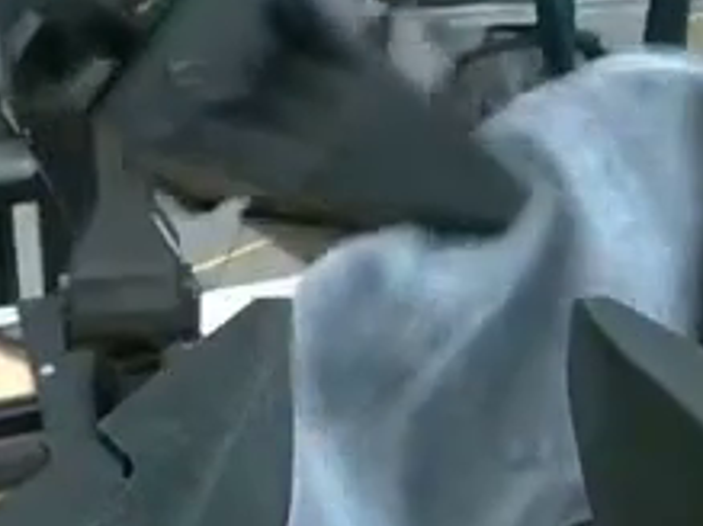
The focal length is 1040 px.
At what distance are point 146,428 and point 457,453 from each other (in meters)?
0.12

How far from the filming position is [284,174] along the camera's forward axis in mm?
199

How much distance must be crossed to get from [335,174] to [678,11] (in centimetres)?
305.1

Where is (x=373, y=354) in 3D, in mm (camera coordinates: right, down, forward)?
(4, 15, 178)

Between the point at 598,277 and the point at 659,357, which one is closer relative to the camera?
the point at 659,357

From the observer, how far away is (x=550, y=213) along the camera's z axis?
0.591 ft

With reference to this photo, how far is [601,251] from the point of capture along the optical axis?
0.592ft

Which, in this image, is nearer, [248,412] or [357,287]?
[248,412]

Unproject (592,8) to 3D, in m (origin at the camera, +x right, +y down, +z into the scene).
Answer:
(0.881, -0.935, 3.740)

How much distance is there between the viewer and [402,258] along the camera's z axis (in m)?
0.18

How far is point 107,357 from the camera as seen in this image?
709mm

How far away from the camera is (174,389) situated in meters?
0.08

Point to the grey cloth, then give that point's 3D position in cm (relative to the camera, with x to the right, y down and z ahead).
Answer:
(585,222), at (4.0, -0.7, 18.0)

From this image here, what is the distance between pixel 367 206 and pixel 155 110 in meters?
0.05

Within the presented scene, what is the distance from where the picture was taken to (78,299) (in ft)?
2.20

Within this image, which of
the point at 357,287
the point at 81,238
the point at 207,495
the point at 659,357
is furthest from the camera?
the point at 81,238

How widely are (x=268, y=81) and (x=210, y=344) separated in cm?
12.5

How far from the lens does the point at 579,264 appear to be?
0.18m
